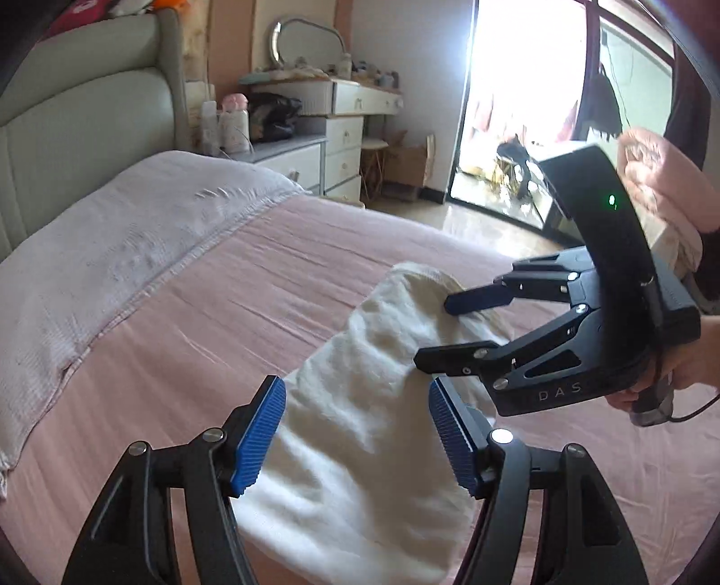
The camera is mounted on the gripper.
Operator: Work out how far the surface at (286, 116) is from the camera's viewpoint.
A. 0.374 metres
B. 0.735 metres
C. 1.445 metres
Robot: B
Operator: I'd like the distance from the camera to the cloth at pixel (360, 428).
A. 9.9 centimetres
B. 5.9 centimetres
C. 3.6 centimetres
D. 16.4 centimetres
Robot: D
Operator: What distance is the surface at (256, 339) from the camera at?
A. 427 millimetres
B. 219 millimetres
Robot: B
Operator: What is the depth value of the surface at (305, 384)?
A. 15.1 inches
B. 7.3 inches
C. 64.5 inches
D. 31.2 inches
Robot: B
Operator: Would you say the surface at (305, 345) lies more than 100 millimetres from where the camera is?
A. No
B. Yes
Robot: B
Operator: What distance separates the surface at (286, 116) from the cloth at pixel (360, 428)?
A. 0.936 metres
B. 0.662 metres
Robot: A
